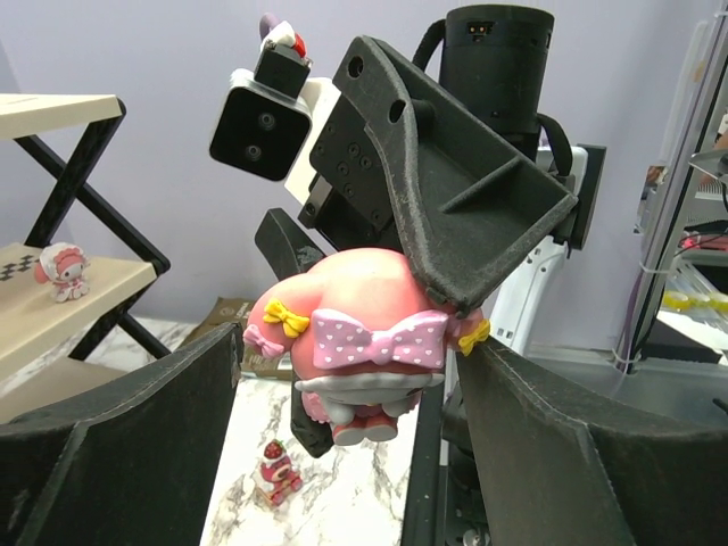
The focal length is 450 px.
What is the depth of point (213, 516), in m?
0.515
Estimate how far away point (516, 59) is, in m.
0.216
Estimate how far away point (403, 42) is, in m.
0.629
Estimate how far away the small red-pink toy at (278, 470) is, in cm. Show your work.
Physical size ≈ 5.0 cm
Edges: (256, 484), (293, 462)
Apparent size = √((293 - 256)² + (484 - 462)²) = 43 px
Depth = focal length × physical size / apparent size = 450 × 5.0 / 43 = 52.3 cm
